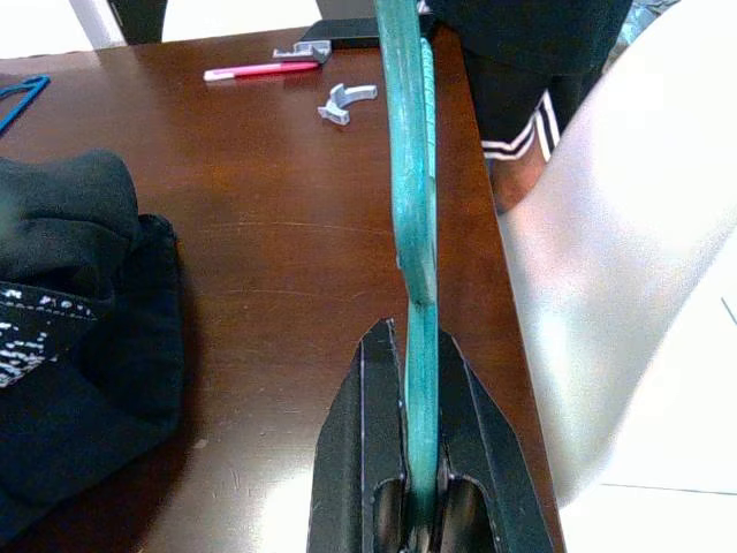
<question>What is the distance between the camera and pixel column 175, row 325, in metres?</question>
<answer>About 0.272 metres</answer>
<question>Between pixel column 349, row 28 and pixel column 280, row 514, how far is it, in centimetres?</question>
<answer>About 57.8 centimetres</answer>
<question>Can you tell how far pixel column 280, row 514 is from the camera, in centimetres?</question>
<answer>About 20.1 centimetres</answer>
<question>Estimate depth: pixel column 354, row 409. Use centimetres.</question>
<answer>About 7.6 centimetres</answer>
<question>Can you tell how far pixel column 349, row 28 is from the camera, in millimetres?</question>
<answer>About 601 millimetres</answer>
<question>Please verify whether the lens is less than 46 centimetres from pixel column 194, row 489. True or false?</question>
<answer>True</answer>
